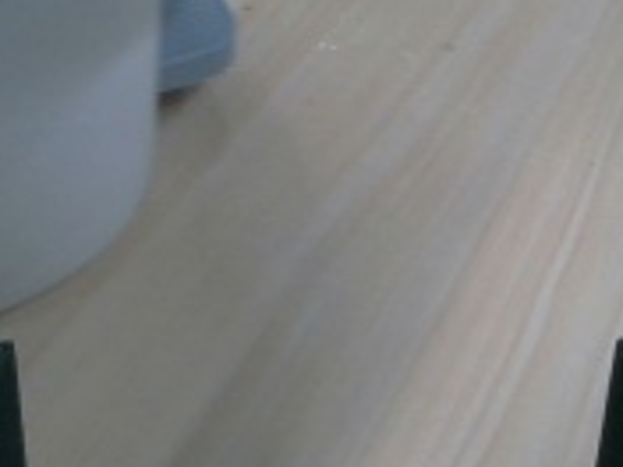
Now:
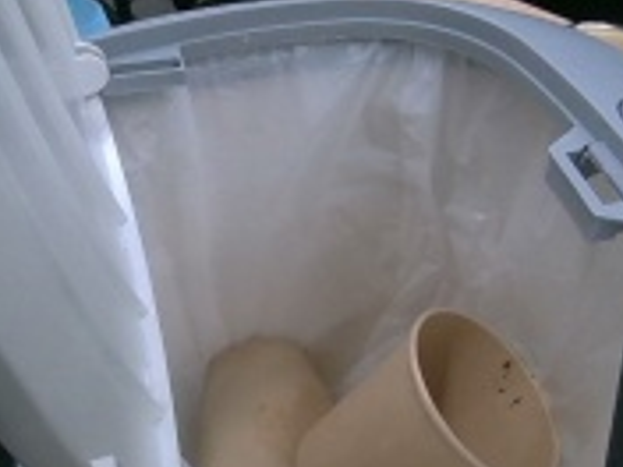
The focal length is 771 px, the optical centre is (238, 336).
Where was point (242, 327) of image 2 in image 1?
out of view
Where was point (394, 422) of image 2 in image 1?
out of view
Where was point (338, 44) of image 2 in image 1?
out of view
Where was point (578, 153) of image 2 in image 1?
out of view
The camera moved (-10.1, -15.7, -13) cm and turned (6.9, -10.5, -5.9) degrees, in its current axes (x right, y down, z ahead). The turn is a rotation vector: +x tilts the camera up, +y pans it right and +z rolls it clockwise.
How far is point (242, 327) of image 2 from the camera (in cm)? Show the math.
Same point in image 1: out of view, so can't triangulate
Depth by eye: about 35.4 cm
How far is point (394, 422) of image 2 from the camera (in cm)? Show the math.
Same point in image 1: out of view, so can't triangulate
Depth by eye: about 27.7 cm
